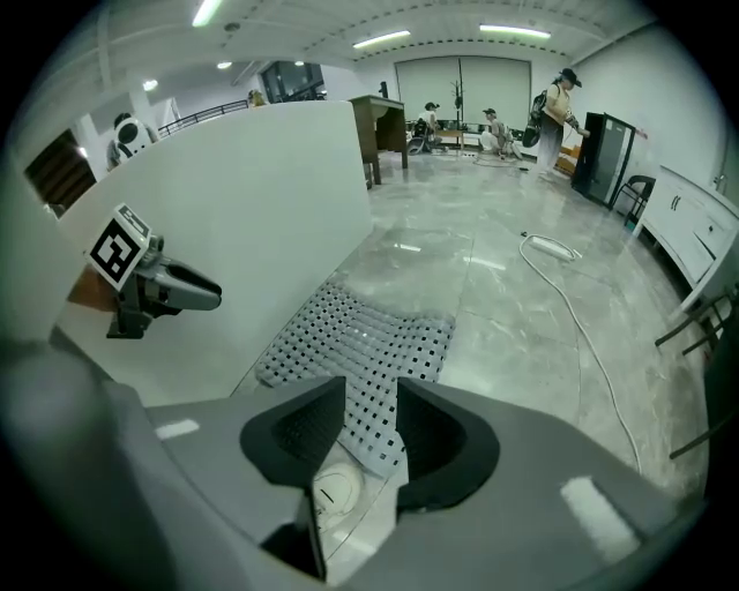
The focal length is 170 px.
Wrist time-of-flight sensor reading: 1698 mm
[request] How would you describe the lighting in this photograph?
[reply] The room is brightly lit by artificial ceiling lights.
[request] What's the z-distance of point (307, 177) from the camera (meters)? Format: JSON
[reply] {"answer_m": 0.428}
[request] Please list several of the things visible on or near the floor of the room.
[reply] A perforated mat, a white cable, a wooden desk, a white cabinet
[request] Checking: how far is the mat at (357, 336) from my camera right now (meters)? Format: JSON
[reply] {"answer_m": 0.452}
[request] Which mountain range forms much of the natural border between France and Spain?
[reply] The Pyrenees form much of the natural border between France and Spain.
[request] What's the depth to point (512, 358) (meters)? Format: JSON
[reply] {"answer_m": 0.345}
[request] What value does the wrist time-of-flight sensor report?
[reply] 1698 mm
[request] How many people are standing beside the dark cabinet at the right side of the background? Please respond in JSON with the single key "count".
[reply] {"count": 1}
